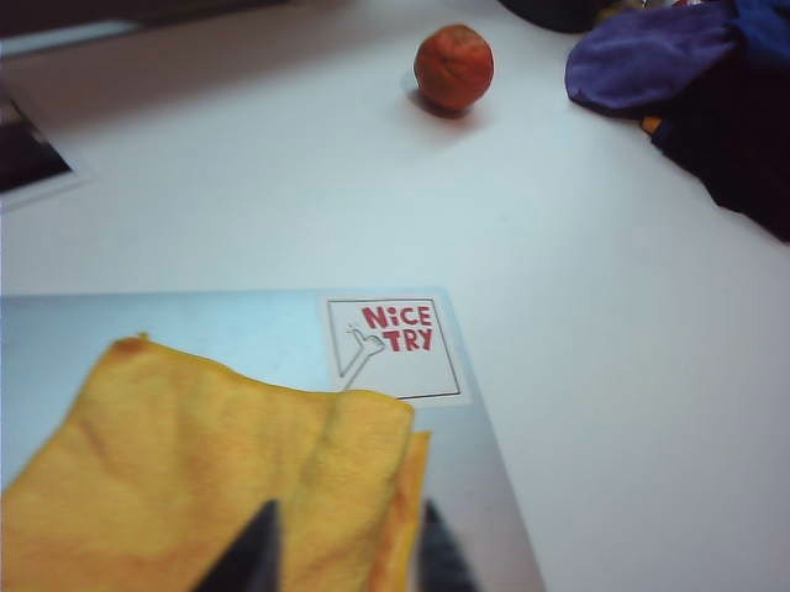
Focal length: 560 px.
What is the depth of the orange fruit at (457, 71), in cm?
52.5
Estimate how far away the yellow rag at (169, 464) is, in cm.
27.5
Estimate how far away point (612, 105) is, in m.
0.659
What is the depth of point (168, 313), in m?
0.341
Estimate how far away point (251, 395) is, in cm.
29.7
